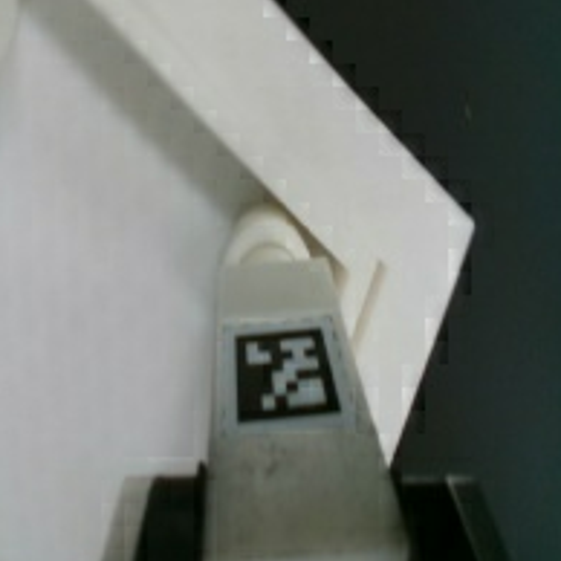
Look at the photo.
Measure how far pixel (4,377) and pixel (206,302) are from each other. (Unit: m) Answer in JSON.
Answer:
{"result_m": 0.07}
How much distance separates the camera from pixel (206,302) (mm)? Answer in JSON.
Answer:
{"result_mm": 165}
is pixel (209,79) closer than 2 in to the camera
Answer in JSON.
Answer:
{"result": false}
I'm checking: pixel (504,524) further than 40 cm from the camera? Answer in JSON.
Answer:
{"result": false}
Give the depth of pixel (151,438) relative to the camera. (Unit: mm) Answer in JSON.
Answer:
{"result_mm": 170}
